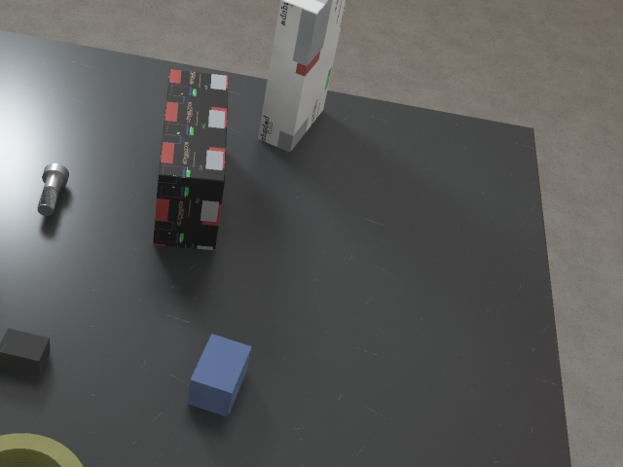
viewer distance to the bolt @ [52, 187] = 99 cm
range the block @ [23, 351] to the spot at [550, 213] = 176 cm
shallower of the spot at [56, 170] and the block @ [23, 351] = the block @ [23, 351]
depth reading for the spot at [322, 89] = 114 cm
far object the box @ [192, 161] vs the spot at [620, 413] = the spot at [620, 413]
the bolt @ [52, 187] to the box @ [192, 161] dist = 15 cm
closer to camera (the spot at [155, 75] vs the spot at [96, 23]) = the spot at [155, 75]
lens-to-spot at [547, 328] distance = 100 cm
